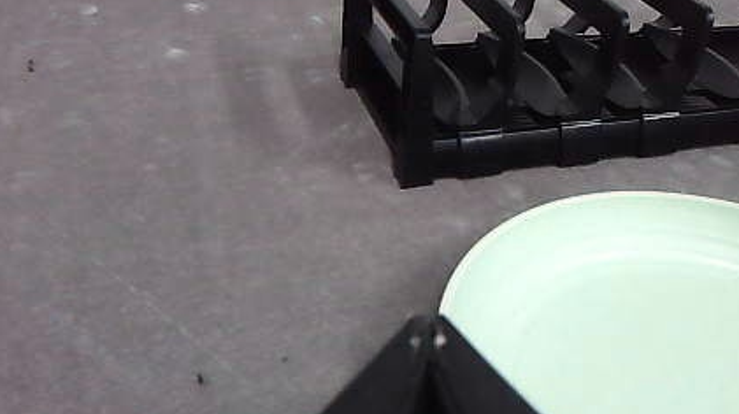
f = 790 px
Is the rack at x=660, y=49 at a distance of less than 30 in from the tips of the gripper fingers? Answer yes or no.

Yes

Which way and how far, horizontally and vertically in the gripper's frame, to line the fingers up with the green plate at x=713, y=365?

Right by 4.1 in, down by 3.7 in

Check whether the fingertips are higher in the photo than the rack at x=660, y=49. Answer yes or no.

No

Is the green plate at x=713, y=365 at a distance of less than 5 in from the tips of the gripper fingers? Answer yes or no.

No

